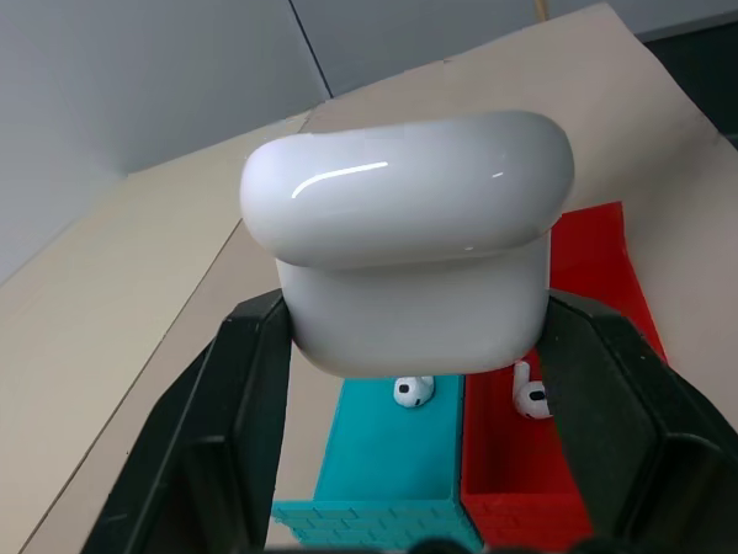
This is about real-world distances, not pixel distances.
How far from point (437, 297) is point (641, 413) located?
36mm

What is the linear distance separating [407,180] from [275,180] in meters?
0.019

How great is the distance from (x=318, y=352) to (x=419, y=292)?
24 mm

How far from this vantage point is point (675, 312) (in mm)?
204

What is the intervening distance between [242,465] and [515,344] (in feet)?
0.169

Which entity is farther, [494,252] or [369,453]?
[369,453]

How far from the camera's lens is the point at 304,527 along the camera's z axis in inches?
6.54

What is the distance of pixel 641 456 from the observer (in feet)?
0.206

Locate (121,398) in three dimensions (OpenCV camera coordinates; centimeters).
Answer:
(-16.5, 8.1, 32.1)

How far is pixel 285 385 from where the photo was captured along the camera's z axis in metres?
0.089

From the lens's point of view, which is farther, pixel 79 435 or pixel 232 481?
pixel 79 435

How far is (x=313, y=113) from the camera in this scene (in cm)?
70.2

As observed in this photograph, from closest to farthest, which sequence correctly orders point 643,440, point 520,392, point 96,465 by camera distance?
point 643,440 < point 520,392 < point 96,465

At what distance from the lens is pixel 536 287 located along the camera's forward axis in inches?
3.37

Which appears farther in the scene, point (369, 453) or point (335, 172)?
point (369, 453)

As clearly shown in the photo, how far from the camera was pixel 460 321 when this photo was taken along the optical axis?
0.288 ft

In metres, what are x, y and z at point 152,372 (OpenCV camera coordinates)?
(-0.148, 0.065, 0.331)

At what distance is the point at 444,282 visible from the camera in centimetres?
8.5

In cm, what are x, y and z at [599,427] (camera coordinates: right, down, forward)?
(3.4, 2.2, 7.2)

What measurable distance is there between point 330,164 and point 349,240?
0.038 ft

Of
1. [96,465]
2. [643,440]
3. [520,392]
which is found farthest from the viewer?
[96,465]

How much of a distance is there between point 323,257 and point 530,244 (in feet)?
0.114

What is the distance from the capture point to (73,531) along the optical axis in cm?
24.4
